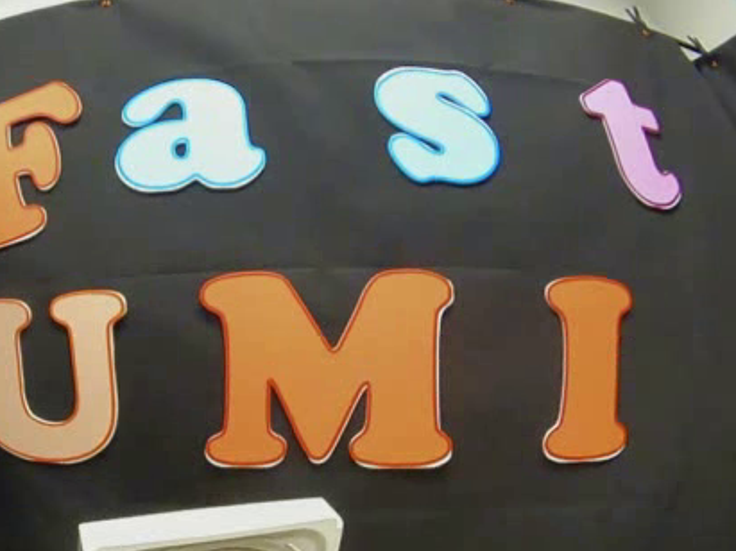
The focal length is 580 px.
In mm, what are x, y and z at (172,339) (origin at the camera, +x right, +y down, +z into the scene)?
(-285, 105, 795)

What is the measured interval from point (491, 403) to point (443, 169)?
15.30 inches

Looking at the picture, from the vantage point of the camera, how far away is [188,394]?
788 mm

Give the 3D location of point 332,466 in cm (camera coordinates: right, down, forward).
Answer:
(-4.1, 30.6, 79.6)

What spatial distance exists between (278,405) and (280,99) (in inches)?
21.07

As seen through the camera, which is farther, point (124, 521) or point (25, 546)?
point (25, 546)

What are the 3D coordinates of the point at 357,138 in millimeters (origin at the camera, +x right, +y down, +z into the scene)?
(2, -237, 887)

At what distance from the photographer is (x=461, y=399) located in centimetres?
83.3

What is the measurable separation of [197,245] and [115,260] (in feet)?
0.429

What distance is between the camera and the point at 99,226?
32.18 inches

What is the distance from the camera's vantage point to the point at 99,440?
776 mm

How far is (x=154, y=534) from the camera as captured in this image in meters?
0.371

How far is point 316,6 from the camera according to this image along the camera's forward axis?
0.939 meters

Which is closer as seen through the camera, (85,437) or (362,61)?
(85,437)

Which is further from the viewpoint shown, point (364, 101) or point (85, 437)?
point (364, 101)

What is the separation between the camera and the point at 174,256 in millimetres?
817

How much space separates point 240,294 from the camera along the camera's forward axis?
0.811m

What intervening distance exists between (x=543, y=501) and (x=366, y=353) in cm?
39.1

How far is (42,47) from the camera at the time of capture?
2.880 feet

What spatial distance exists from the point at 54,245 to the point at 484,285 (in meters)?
0.667

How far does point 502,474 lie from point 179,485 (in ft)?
1.660
